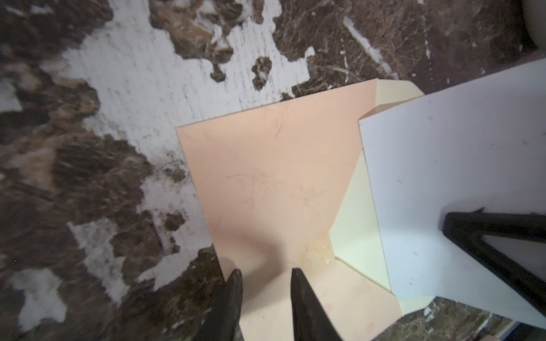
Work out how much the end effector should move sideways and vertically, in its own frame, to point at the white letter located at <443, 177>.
right by 10.4 centimetres and up by 3.5 centimetres
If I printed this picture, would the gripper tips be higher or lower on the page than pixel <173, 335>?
higher
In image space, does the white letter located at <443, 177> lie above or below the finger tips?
above
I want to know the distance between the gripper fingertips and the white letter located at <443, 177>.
11.5 centimetres
